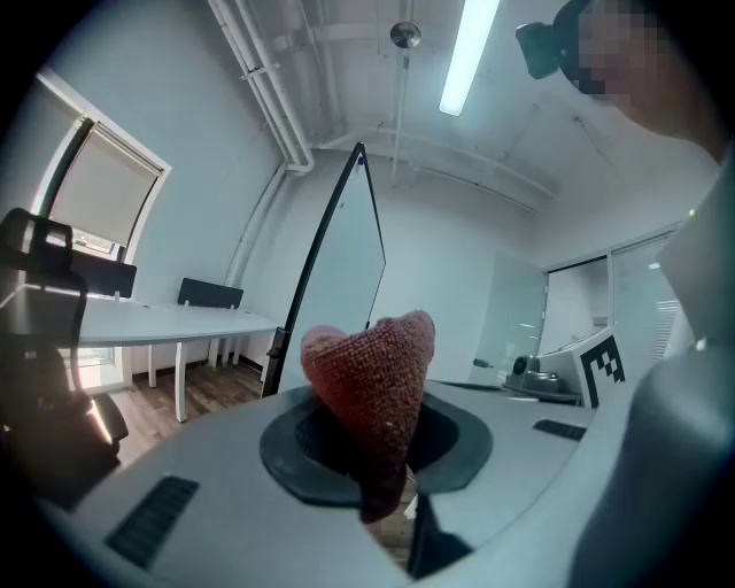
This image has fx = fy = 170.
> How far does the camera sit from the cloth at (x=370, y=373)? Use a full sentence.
The cloth at (x=370, y=373) lies at roughly 0.06 metres from the camera.
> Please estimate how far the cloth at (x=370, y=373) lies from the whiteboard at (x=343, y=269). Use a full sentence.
The estimated distance from the whiteboard at (x=343, y=269) to the cloth at (x=370, y=373) is 0.59 metres.
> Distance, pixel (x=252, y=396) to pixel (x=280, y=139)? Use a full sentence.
The distance of pixel (x=252, y=396) from pixel (x=280, y=139) is about 2.89 metres.
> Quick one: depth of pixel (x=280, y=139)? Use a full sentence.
The z-distance from the camera to pixel (x=280, y=139) is 1.49 metres.
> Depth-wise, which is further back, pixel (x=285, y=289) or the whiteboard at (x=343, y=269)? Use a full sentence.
Between pixel (x=285, y=289) and the whiteboard at (x=343, y=269), the more distant from the lens is pixel (x=285, y=289).
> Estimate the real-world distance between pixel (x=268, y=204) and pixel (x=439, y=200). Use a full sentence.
The estimated distance from pixel (x=439, y=200) to pixel (x=268, y=204) is 2.29 metres.
